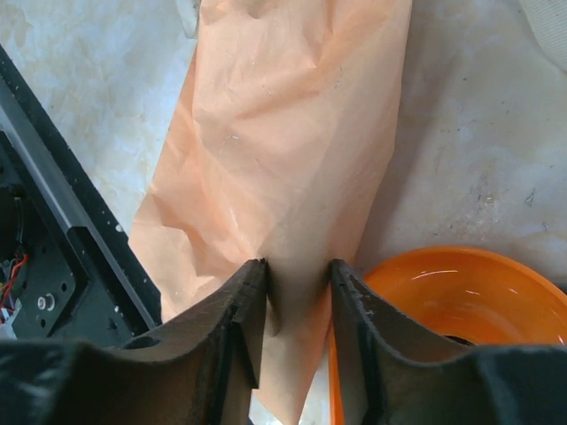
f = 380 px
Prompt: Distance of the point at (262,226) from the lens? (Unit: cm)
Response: Its depth is about 13.9 centimetres.

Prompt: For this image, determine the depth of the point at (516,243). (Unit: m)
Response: Maybe 0.144 metres.

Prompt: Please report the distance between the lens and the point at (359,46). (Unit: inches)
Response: Looks like 5.0 inches.

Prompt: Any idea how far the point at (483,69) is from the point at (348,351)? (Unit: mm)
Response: I get 129 millimetres.

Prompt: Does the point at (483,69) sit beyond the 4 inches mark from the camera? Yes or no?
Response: Yes.

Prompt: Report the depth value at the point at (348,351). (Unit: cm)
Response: It's 9.6 centimetres away.

